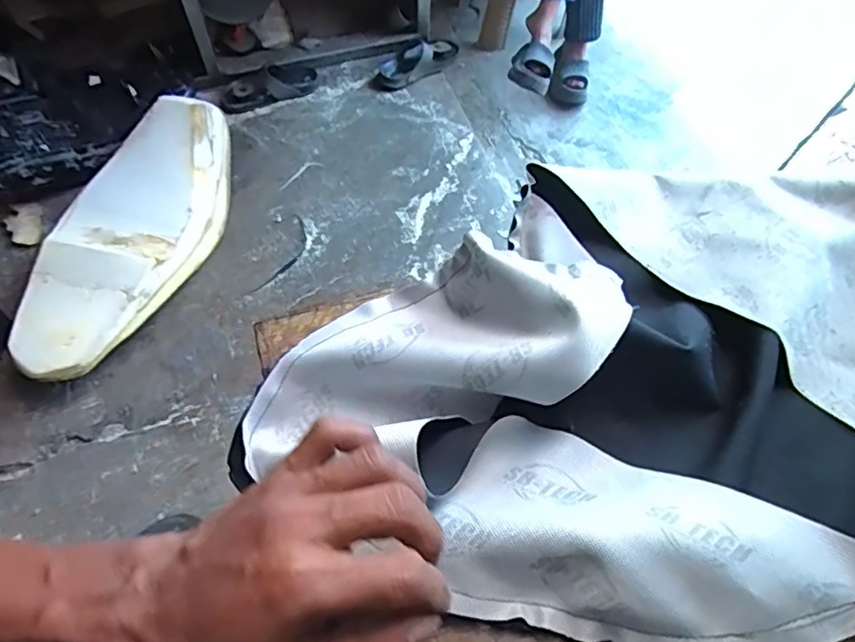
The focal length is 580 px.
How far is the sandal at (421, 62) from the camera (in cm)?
162.3
